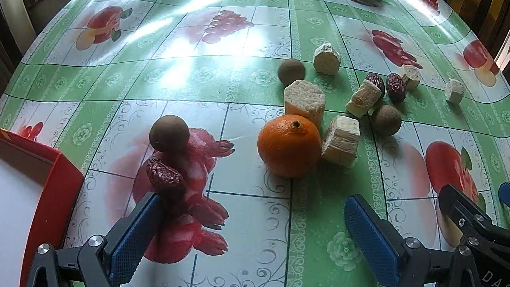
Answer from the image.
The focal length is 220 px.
With the gripper opened to 1.9 centimeters, will the orange located at [289, 142] fit between the fingers?
no
Measure how far the brown round fruit located at [169, 134] and the orange located at [289, 142] are from each other. Reply in plain English.
Straight line: 6.8 centimeters.
